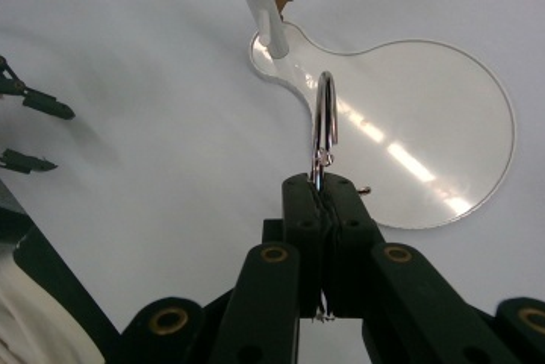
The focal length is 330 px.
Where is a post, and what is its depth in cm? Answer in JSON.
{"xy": [267, 26], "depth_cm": 26.2}
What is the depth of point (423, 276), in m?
0.066
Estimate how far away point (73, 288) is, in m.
0.418
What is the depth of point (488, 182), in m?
0.276
